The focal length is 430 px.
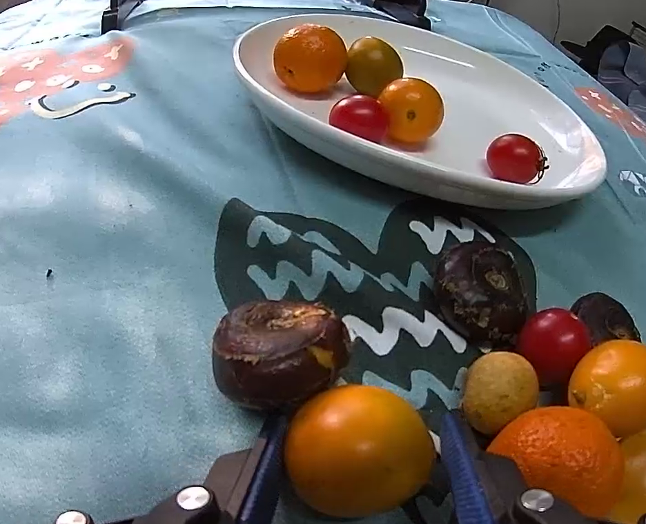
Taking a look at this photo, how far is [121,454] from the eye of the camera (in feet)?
0.35

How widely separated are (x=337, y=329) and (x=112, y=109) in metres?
0.21

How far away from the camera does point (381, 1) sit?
0.51m

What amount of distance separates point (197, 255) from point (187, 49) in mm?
226

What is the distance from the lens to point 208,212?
0.576 feet

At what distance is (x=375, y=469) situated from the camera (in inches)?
3.50

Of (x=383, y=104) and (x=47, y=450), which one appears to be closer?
(x=47, y=450)

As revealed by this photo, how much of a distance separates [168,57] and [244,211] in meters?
0.20

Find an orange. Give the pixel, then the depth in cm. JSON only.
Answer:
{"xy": [357, 451], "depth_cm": 9.0}

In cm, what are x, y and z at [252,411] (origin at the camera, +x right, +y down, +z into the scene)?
(-2.3, 4.6, 12.6)

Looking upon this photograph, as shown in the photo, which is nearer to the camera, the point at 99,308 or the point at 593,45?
the point at 99,308

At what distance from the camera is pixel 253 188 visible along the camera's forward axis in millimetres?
194

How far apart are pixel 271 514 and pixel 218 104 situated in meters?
0.23

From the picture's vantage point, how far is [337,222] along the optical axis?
0.19 meters

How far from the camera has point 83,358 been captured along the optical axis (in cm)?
12.7

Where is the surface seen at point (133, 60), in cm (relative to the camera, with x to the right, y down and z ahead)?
(-15.0, -16.0, 28.2)

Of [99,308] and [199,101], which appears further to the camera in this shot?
[199,101]

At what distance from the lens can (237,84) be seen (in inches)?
10.56
